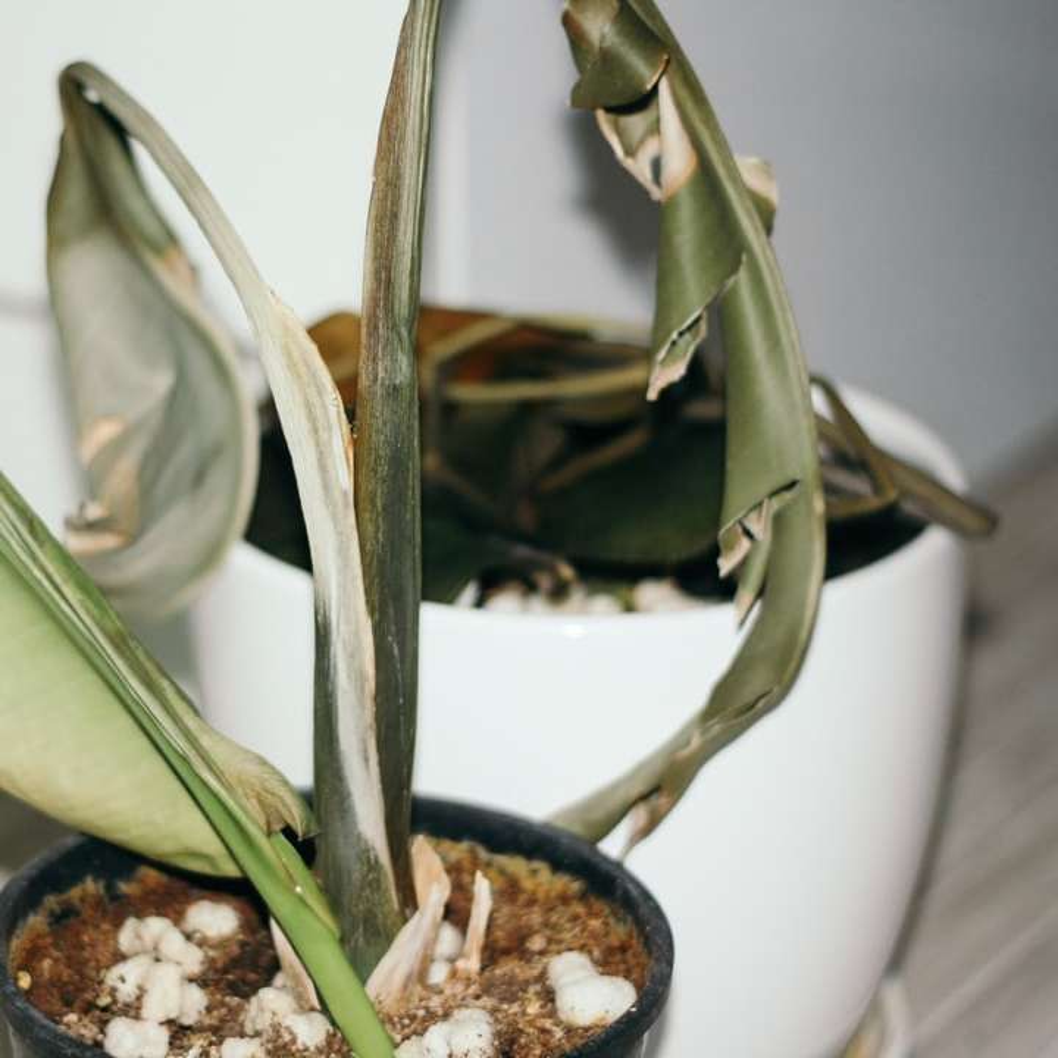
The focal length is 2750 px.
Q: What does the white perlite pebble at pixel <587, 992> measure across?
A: 1.1 centimetres.
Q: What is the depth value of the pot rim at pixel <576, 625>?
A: 55.6 centimetres.
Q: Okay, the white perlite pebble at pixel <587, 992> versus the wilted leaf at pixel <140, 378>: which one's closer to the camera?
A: The white perlite pebble.
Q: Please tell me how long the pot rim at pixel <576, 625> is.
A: 16.0 centimetres.
